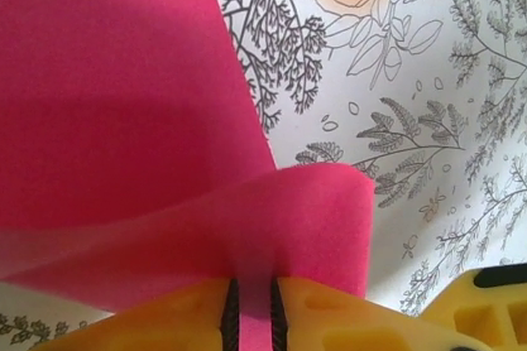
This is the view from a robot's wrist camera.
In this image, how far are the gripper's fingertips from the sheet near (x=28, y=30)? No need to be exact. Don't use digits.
six centimetres
